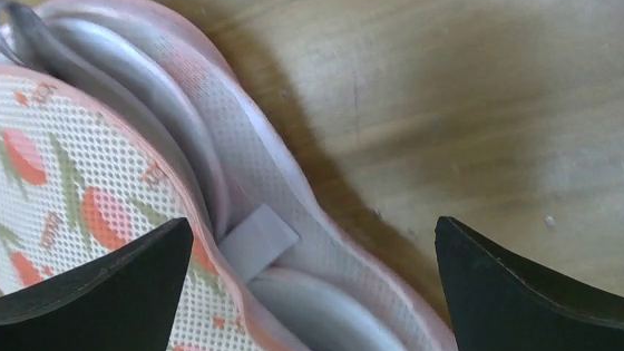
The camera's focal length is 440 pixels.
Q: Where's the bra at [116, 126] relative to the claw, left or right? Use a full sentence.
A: To bring the tool in line with the bra at [116, 126], nudge it left.
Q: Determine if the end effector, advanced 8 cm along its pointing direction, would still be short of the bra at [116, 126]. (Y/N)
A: N
